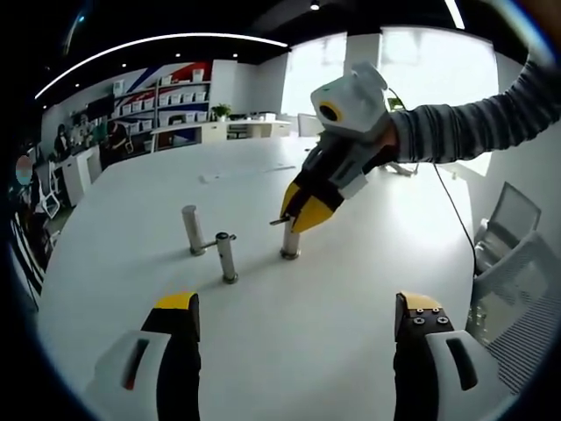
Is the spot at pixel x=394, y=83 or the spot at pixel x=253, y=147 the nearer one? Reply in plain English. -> The spot at pixel x=253, y=147 is closest.
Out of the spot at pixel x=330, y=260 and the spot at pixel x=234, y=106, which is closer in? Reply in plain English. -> Closer: the spot at pixel x=330, y=260
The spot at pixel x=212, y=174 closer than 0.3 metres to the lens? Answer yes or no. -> no
